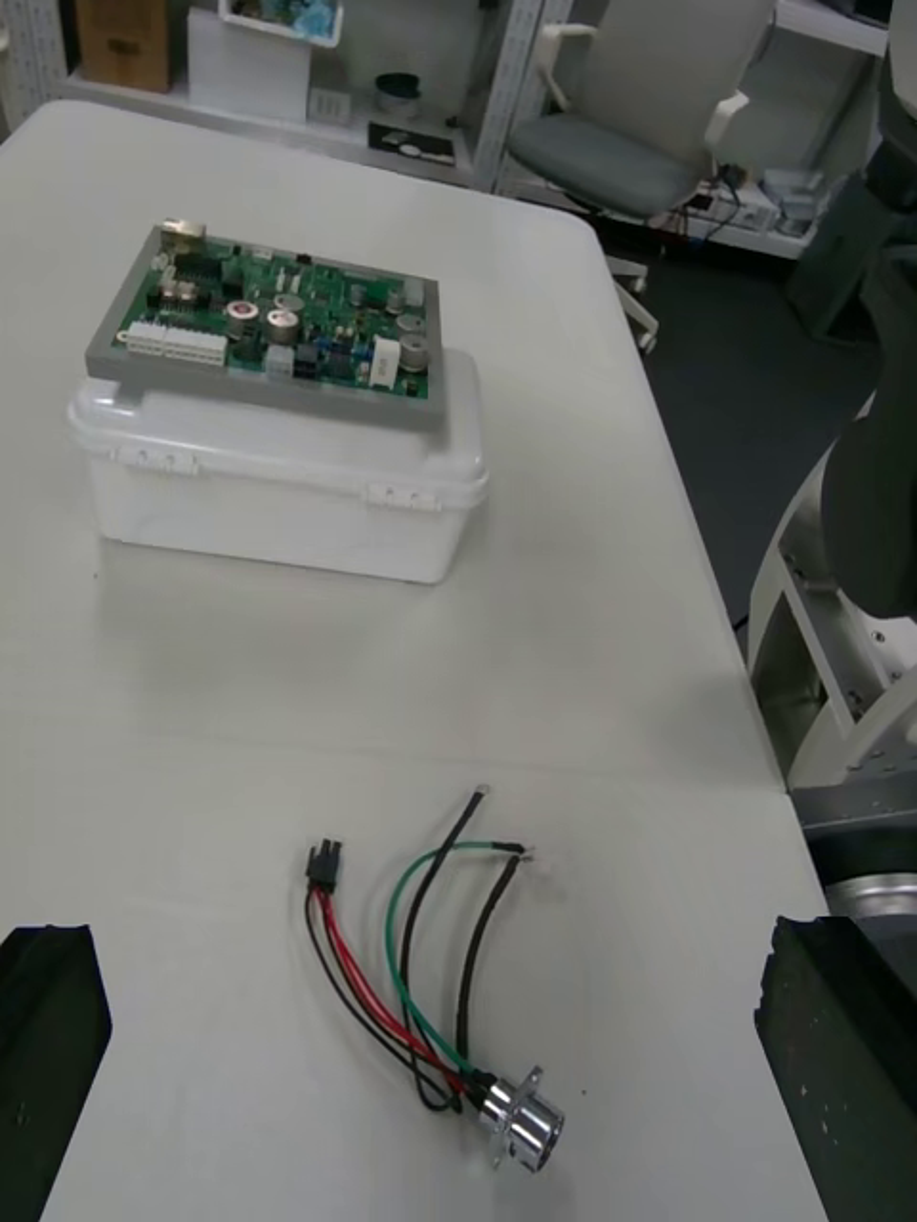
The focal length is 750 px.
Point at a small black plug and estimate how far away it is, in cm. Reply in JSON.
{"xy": [323, 867], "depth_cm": 38.5}
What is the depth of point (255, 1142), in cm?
31.0
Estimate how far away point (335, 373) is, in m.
0.423
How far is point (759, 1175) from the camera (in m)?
0.345
